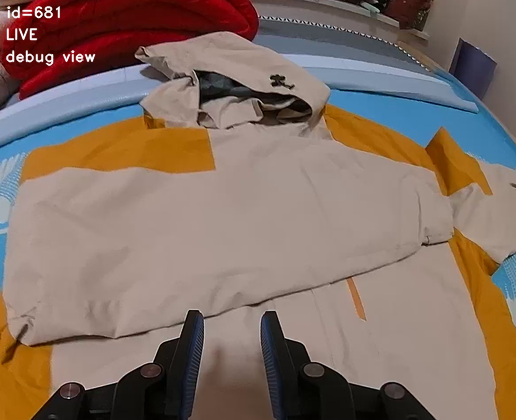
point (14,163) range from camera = 0.297m
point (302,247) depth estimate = 0.246m
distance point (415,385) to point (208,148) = 0.316m
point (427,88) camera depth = 0.621m
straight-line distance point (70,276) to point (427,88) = 0.890m
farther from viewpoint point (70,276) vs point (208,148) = Point (208,148)
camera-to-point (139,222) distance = 0.232m
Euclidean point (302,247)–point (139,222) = 0.152m
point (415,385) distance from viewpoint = 0.171m
